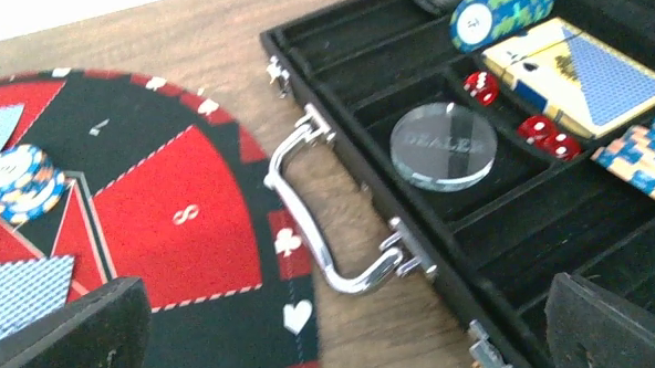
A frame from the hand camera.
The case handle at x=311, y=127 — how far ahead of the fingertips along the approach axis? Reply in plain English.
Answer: The approach depth from the fingertips to the case handle at x=311, y=127 is about 16 centimeters.
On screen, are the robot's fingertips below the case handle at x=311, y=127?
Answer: Yes.
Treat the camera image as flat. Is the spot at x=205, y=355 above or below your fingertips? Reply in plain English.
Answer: In the camera image, the spot at x=205, y=355 is below the fingertips.
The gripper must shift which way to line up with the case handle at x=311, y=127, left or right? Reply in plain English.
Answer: With the gripper as reference, the case handle at x=311, y=127 sits to the left.
